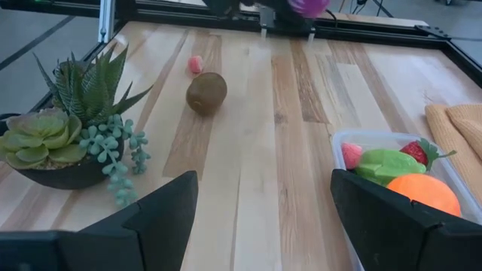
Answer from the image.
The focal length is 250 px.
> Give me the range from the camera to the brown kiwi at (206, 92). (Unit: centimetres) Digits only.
32.8
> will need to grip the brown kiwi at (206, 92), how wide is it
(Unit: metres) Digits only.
0.051
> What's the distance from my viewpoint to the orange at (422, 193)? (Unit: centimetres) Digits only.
19.6
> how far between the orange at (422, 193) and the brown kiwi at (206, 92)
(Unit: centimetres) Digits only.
25.7
